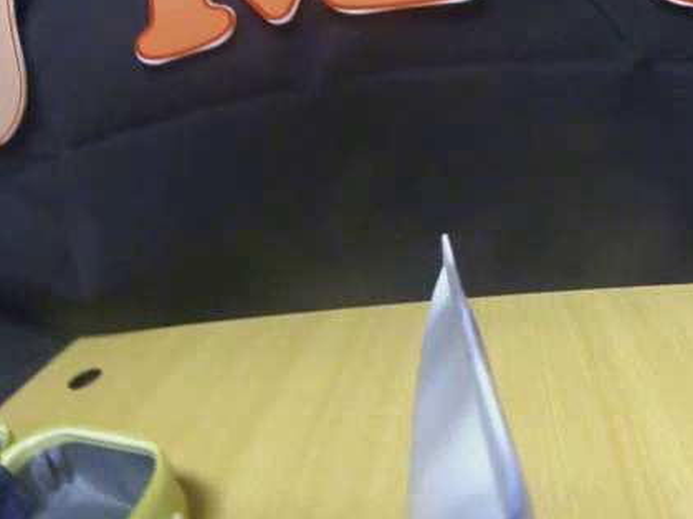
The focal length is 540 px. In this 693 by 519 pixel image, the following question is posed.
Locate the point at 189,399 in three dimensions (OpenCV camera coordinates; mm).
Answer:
(-181, 167, 561)

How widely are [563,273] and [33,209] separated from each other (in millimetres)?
700

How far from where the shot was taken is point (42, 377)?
0.714m

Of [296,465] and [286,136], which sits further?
[286,136]

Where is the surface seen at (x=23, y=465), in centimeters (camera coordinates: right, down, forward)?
(-33.1, 19.9, 41.7)

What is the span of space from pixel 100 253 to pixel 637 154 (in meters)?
0.668

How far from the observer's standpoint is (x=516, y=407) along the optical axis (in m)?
0.423

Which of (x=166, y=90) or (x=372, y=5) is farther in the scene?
(x=166, y=90)

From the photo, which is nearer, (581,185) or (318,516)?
(318,516)

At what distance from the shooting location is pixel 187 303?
2.283 ft

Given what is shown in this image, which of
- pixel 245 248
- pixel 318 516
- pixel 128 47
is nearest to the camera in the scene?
pixel 318 516

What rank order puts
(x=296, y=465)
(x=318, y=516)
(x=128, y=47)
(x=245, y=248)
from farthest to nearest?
1. (x=245, y=248)
2. (x=128, y=47)
3. (x=296, y=465)
4. (x=318, y=516)

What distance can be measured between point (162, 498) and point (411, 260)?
0.395m

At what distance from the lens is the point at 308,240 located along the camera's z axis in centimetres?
61.7

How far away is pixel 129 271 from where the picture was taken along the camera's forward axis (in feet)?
2.248

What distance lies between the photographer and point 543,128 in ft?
1.633

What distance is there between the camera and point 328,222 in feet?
1.966

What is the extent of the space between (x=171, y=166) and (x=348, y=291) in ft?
0.902

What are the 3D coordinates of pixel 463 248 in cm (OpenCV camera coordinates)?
(13.0, -1.5, 58.8)

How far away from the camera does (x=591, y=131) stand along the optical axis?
488 mm

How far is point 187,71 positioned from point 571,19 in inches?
15.12

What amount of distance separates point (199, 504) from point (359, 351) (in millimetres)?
261

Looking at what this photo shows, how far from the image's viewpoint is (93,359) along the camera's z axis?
71.9 centimetres
